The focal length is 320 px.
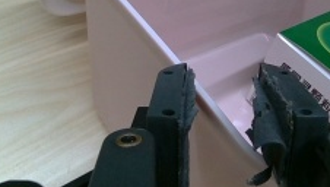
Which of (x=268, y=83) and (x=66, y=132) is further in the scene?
(x=66, y=132)

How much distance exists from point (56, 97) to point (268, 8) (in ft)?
0.670

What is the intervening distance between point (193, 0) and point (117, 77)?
0.331 ft

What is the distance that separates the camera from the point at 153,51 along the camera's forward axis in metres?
0.106

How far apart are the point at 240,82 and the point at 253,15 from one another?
0.222 feet

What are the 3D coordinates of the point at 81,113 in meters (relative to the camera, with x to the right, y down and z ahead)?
(-0.062, 0.014, 0.246)

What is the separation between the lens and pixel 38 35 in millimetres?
292

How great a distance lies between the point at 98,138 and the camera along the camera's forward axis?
23.5 cm

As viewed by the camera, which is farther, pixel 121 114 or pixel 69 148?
pixel 69 148

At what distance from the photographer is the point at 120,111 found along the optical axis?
0.632ft

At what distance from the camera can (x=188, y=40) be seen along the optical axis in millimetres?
268

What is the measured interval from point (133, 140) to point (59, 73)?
0.213m

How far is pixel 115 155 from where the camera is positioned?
0.066 metres

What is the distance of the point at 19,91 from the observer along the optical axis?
252mm

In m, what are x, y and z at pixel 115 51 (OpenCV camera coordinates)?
(-0.024, -0.021, 0.159)

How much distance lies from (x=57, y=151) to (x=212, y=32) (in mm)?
157

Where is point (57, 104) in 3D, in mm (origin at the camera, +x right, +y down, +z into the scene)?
(-80, 8, 248)

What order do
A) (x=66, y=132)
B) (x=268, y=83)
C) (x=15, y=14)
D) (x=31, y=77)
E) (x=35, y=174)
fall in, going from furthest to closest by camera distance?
(x=15, y=14)
(x=31, y=77)
(x=66, y=132)
(x=35, y=174)
(x=268, y=83)

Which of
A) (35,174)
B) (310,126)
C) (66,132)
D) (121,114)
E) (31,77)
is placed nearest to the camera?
(310,126)

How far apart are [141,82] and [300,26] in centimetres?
14.0

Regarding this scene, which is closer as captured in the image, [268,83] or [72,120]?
[268,83]

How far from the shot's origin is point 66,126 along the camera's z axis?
23.7 centimetres

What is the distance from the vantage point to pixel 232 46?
301 millimetres
